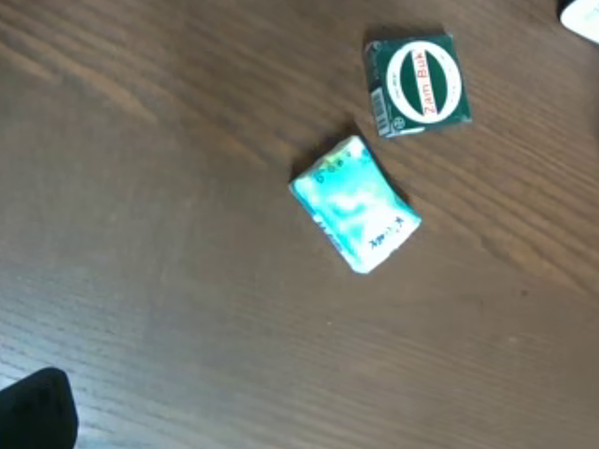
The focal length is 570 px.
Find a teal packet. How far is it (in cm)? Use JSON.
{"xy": [349, 199], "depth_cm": 36.0}
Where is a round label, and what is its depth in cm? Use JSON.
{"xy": [423, 74], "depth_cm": 39.2}
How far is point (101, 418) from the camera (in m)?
0.333
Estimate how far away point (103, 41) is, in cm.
35.1
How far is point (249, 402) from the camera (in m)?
0.361
